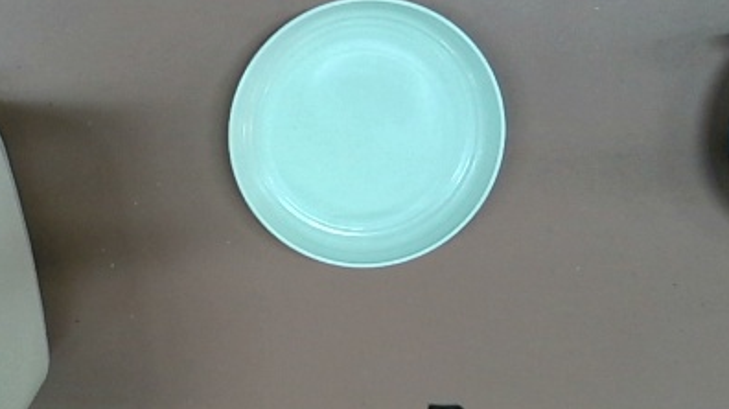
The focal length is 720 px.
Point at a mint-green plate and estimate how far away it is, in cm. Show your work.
Position in the image: (367, 113)
Edge pixels: (269, 229), (464, 33)
Apparent span = √((464 − 269)² + (229 − 33)²) = 276 px
Physical span ≈ 19.9 cm
Depth = focal length × physical span / apparent span = 720 × 19.9 / 276 = 51.9 cm
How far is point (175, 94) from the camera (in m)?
0.531
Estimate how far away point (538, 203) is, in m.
0.548
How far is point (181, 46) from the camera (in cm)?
52.3
